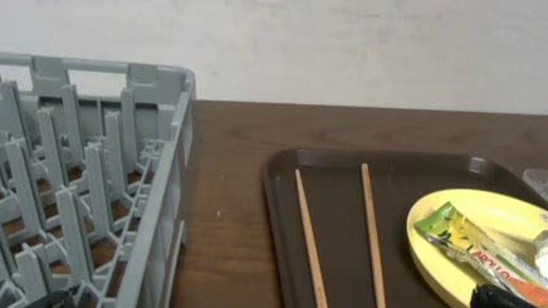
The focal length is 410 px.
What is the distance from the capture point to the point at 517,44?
24.73 inches

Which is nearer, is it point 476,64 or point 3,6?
point 3,6

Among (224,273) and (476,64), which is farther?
(476,64)

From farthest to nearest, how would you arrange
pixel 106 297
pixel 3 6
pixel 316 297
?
pixel 3 6, pixel 316 297, pixel 106 297

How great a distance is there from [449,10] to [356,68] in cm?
15.0

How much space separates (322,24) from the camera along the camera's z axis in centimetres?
57.4

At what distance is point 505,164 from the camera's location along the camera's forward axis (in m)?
0.529

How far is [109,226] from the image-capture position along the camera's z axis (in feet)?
1.055

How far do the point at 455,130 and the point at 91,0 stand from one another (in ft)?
1.746

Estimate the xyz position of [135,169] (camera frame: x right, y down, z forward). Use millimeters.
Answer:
(-143, 16, 418)

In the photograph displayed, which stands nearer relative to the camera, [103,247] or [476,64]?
[103,247]

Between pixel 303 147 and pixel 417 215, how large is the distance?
171mm

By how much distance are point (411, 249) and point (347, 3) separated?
36.1 centimetres

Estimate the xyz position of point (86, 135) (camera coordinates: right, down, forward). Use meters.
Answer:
(-0.205, -0.020, 0.443)

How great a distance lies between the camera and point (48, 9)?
20.42 inches

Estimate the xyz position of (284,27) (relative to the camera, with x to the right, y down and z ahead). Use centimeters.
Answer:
(1.4, -17.5, 56.9)

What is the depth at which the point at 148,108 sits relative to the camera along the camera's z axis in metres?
0.438

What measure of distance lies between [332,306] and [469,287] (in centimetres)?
11.9

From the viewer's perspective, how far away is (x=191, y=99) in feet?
1.236

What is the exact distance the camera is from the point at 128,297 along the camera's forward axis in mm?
169

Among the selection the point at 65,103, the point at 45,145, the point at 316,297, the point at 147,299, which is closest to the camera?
the point at 147,299

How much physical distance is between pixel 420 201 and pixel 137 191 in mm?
268

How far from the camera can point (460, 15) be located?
1.947 feet
